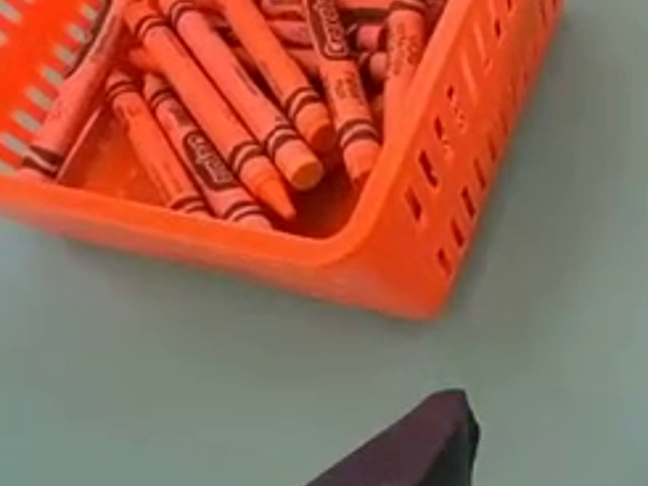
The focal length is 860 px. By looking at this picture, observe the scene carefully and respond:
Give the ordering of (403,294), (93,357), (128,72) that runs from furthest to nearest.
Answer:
(128,72), (93,357), (403,294)

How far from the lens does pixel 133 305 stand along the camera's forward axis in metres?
0.223

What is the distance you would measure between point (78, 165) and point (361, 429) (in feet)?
0.379

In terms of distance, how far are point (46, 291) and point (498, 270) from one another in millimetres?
121

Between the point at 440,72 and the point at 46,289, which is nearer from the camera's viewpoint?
the point at 440,72

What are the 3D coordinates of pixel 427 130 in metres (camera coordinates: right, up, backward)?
(0.017, 0.019, -0.143)

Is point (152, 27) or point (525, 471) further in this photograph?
point (152, 27)

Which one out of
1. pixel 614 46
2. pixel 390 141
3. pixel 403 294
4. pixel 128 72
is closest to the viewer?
pixel 390 141

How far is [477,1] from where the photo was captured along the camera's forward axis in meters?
0.145

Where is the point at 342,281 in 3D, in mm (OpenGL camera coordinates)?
(4, -6, -147)

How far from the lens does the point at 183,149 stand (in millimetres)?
219

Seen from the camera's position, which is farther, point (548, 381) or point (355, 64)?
point (355, 64)

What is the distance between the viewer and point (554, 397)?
160 millimetres

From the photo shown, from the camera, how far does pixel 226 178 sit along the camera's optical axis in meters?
0.205

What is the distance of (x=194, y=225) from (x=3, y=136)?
0.116 m

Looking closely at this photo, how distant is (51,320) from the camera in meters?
0.233

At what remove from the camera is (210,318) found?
0.210 metres

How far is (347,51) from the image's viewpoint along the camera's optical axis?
8.08 inches

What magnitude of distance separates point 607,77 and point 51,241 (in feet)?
0.491

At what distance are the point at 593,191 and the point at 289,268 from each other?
7.3 centimetres

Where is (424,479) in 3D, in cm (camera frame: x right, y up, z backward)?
(0.9, -2.2, -7.9)

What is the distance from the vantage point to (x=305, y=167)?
19.5cm

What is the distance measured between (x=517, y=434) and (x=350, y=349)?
0.141 ft
